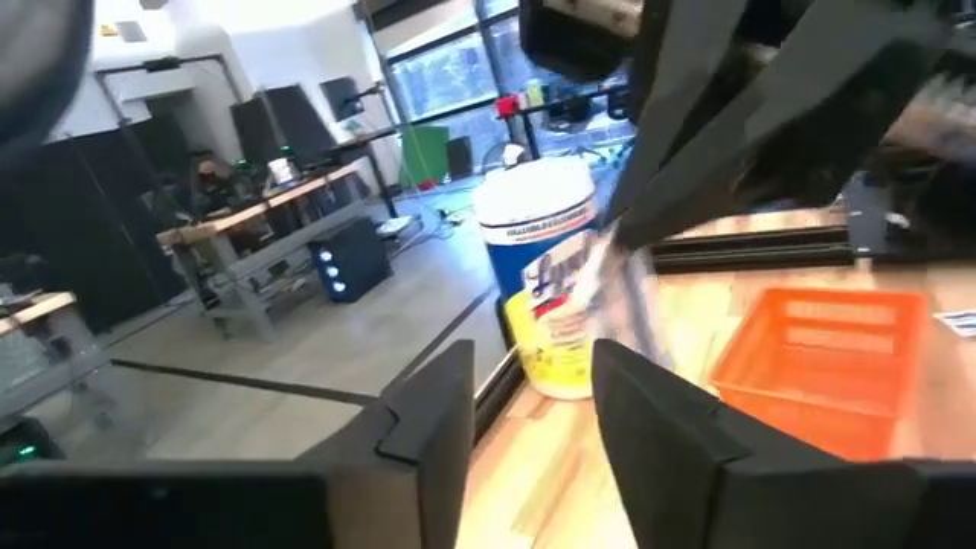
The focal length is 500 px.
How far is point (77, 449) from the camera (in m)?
2.705
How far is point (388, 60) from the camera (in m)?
5.446
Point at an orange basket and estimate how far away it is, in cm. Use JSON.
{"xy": [815, 371], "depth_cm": 41.3}
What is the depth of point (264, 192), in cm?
358.1
